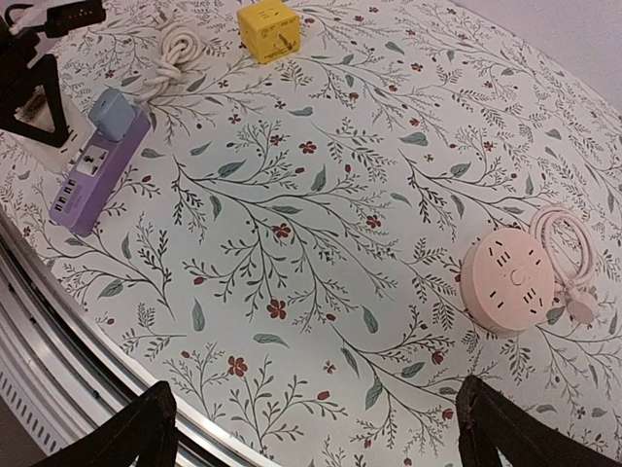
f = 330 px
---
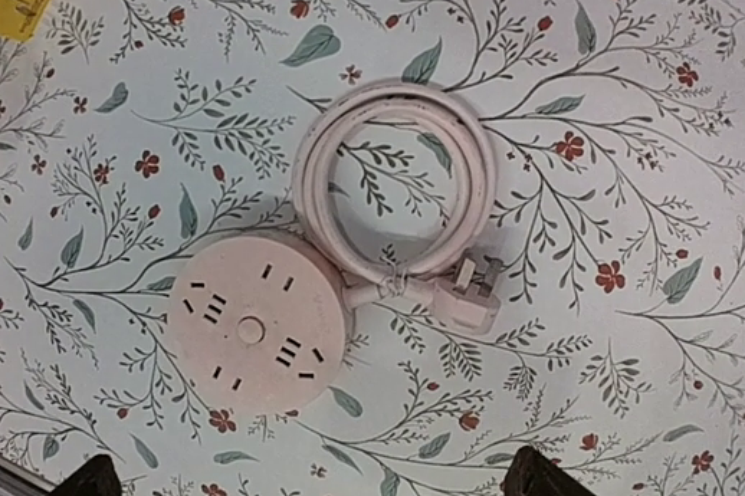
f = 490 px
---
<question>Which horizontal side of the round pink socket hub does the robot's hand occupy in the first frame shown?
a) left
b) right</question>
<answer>a</answer>
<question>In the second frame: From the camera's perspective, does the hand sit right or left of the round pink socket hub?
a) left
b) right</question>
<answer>b</answer>
